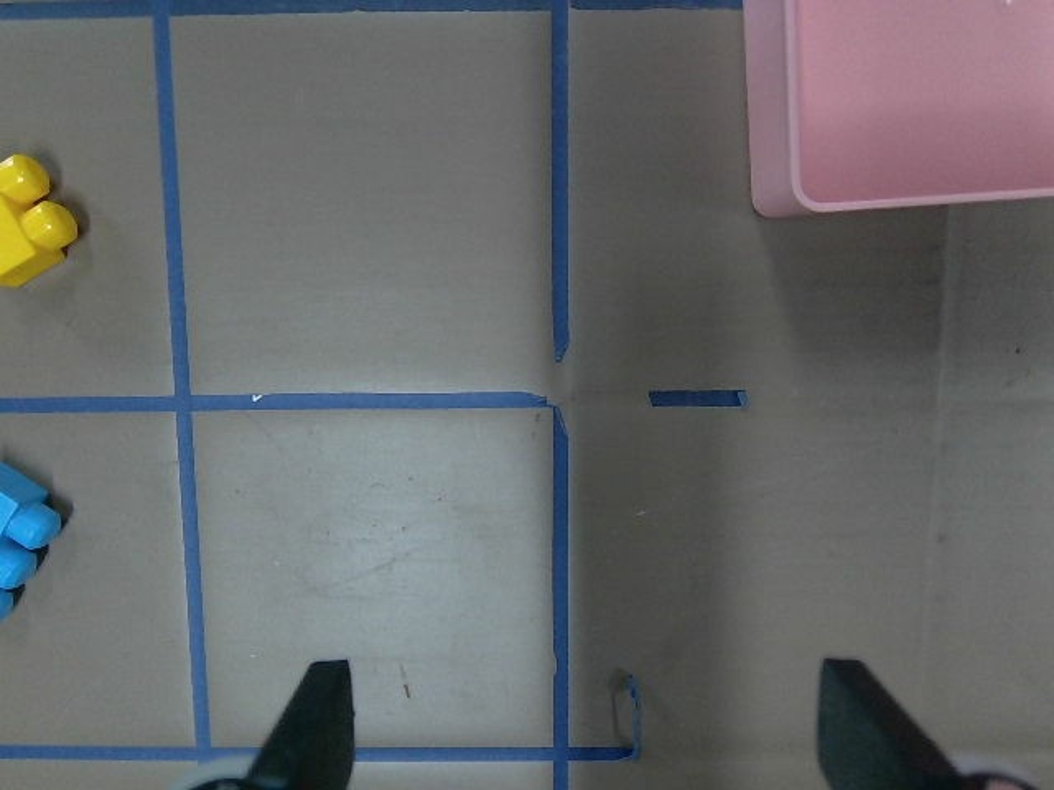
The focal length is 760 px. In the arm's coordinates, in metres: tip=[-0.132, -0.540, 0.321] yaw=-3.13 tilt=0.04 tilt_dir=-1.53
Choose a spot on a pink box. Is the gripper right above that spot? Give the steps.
Pink box: at (886, 102)
Spot straight below the gripper: (555, 452)
Gap right in the picture ≈ 0.202 m
Gap up in the picture ≈ 0.211 m
Picture right, in the arm's axes = (cos(yaw), sin(yaw)) = (cos(-3.13), sin(-3.13)) = (-1.000, -0.012)
Picture up, in the arm's axes = (-sin(yaw), cos(yaw)) = (0.012, -1.000)
Move = gap right × picture right + gap up × picture up = 0.202 × (-1.000, -0.012) + 0.211 × (0.012, -1.000) = (-0.199, -0.213) m
New position = tip + move = (-0.132, -0.540) + (-0.199, -0.213) = (-0.331, -0.753) m
Distance to move = √((-0.199)² + (-0.213)²) = 0.291 m
Lined up (within 0.02 m)? 0.291 ≥ 0.02, so no
